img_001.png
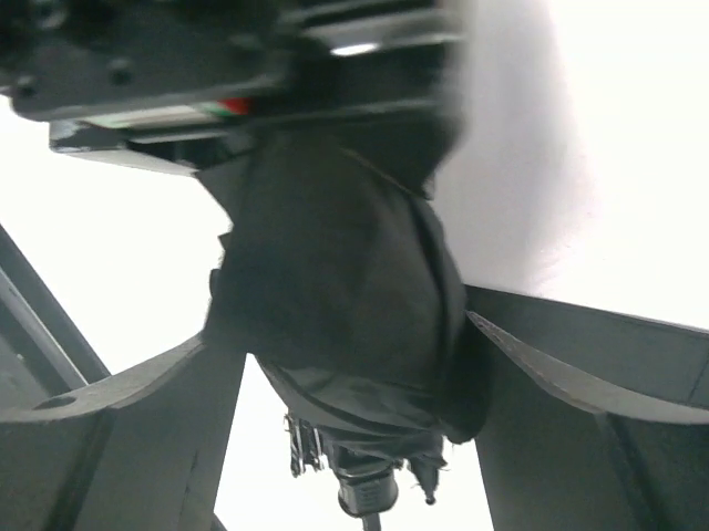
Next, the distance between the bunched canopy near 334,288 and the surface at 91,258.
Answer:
140 mm.
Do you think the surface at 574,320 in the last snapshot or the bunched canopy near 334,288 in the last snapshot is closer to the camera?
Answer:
The bunched canopy near 334,288 in the last snapshot.
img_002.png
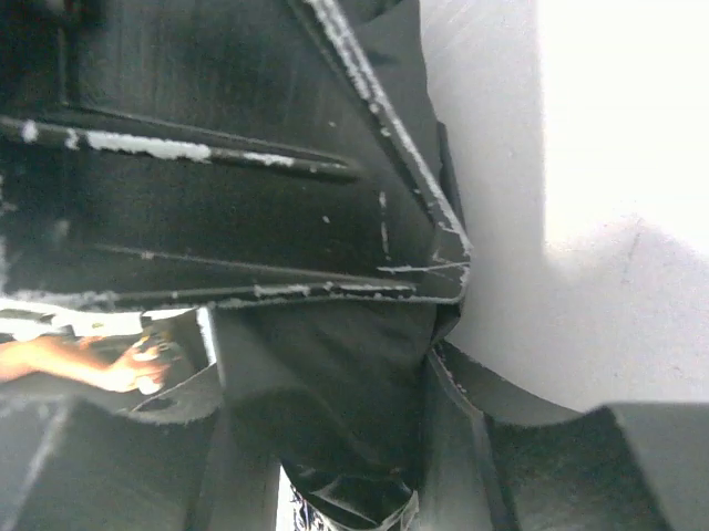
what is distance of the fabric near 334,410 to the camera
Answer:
97 mm.
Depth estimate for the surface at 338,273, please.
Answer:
81 mm.
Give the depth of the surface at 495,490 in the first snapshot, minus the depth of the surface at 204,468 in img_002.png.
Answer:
45 mm.
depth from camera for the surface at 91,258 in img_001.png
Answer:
184 mm.
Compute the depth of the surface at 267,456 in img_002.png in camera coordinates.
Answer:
93 mm.
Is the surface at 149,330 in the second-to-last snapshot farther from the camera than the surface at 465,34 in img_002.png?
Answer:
Yes.
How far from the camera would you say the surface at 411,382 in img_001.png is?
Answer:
108 mm.
